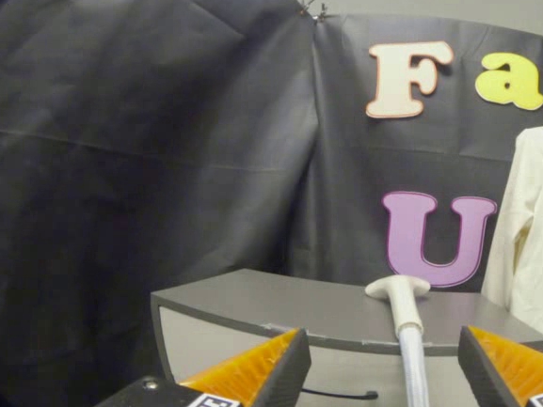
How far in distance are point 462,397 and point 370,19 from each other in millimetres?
1246

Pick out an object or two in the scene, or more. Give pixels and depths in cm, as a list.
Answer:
- desk [271,305]: 42.8 cm

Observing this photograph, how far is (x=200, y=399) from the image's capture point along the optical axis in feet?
0.28

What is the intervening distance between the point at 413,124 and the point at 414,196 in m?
0.25

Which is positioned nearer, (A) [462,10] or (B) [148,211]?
(B) [148,211]

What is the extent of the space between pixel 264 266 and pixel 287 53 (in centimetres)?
69.5

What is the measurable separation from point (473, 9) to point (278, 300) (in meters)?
2.73

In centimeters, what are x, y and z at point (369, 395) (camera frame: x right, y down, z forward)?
(8.9, 26.3, 28.8)

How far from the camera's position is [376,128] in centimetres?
83.2

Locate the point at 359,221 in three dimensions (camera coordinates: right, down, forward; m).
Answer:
(0.246, 0.059, 0.848)

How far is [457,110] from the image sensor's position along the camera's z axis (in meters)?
0.74

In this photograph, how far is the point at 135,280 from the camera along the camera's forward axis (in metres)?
0.53

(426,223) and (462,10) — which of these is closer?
(426,223)

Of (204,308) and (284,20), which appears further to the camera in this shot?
(284,20)

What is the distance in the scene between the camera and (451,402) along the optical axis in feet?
0.84

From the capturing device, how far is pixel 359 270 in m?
0.84

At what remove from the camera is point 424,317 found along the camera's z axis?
37.2cm

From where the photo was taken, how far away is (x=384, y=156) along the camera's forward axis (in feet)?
2.68
